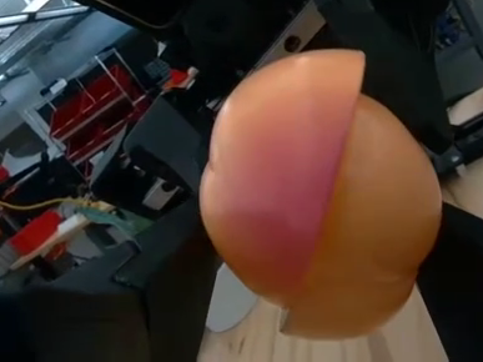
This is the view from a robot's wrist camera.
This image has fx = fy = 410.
[INFO] the peach-coloured toy fruit distance from viewpoint: 2.8 inches.
[INFO] the peach-coloured toy fruit grasp width: 1.7 inches.
